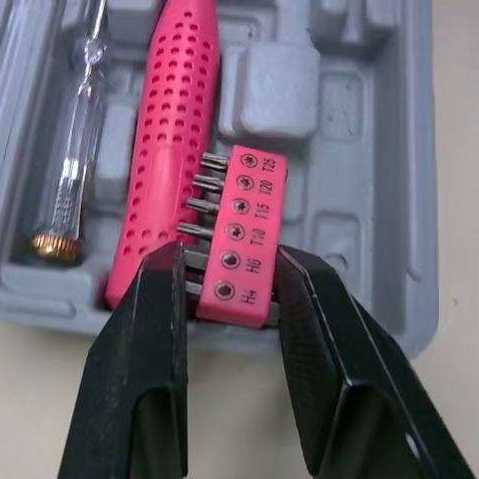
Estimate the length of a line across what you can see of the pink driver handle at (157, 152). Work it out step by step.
True size ≈ 1.9 cm
Opposite edges: (134, 148), (200, 160)
Apparent size = sqrt((200 - 134)^2 + (160 - 148)^2) = 67 px
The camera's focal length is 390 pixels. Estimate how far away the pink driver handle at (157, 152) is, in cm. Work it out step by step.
Distance = focal length * true size / apparent size = 390 * 1.9 / 67 = 11.1 cm
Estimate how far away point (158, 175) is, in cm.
10.6
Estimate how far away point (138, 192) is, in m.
0.107
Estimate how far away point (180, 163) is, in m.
0.107
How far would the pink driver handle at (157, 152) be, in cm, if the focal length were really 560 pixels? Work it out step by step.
Distance = focal length * true size / apparent size = 560 * 1.9 / 67 = 15.9 cm
